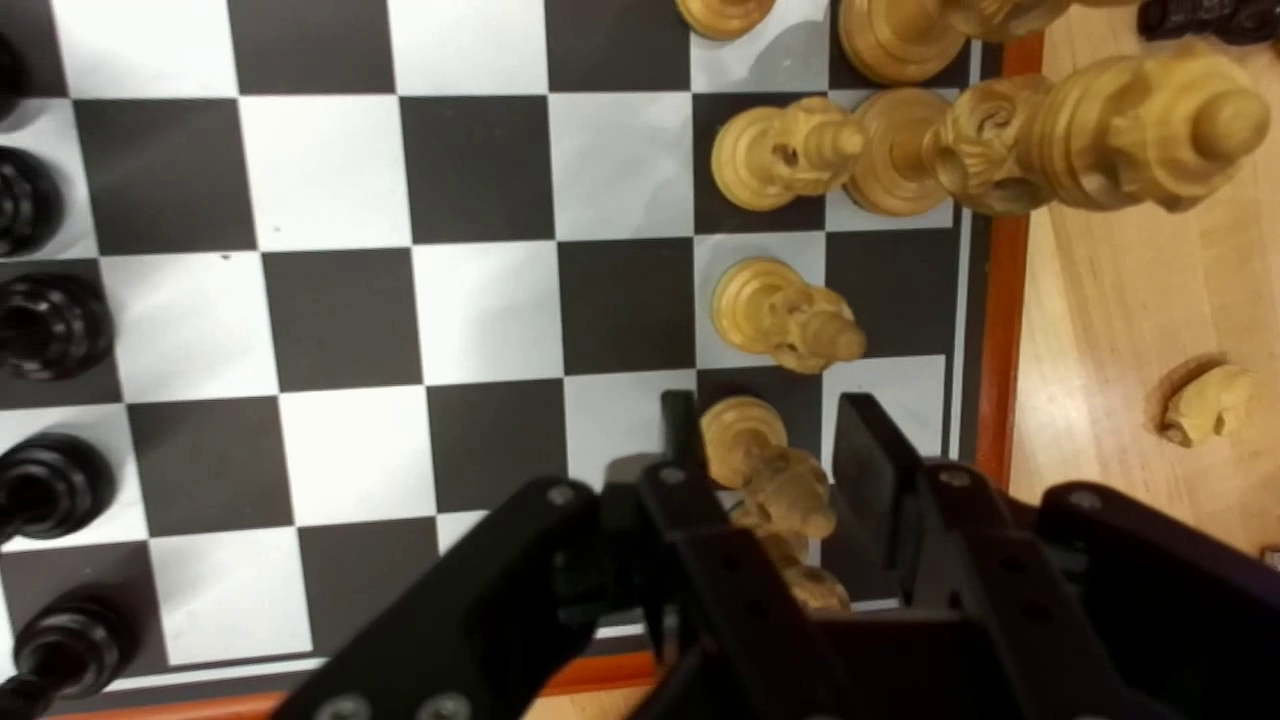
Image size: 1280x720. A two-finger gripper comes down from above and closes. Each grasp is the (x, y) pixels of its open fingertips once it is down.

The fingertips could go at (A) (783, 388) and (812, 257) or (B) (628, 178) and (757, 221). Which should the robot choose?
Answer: A

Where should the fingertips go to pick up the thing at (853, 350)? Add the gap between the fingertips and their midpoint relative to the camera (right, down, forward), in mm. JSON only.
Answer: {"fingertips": [[684, 301], [891, 341]], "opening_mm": 55, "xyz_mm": [37, -10, 183]}

